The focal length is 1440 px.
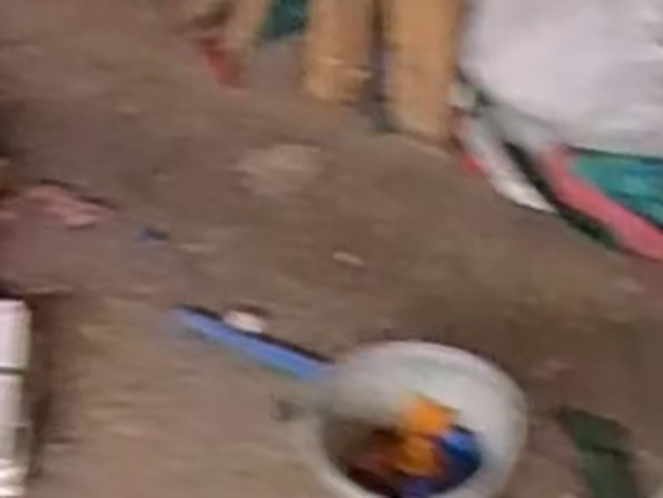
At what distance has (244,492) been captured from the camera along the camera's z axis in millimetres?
1701

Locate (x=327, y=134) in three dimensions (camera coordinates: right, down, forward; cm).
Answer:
(-0.6, -18.2, 227.4)

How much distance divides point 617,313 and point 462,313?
0.694 feet

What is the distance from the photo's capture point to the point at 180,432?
180.7 centimetres

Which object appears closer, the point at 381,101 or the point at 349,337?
the point at 349,337

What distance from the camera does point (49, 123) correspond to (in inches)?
90.93

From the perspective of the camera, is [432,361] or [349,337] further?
[349,337]

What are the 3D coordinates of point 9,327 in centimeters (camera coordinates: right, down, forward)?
(-40.2, 9.8, 179.9)

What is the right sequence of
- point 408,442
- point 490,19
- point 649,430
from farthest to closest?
point 490,19
point 649,430
point 408,442

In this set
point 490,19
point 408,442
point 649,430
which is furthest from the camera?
point 490,19

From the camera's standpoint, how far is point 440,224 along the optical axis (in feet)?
6.978

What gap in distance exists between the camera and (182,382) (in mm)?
1884

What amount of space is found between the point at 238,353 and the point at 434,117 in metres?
0.504

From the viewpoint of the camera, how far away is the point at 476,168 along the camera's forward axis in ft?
7.166

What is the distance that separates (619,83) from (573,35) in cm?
12.9

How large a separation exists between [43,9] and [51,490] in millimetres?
1183

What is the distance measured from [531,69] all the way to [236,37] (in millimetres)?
520

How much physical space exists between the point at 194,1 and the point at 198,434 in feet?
3.190

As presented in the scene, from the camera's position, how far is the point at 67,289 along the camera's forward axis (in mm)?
2002

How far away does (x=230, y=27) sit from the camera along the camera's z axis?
2.366 meters

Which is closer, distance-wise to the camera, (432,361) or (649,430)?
(432,361)

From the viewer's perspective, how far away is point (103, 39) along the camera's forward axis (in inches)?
96.81

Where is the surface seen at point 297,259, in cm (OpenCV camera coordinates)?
(-5.0, 1.4, 208.5)
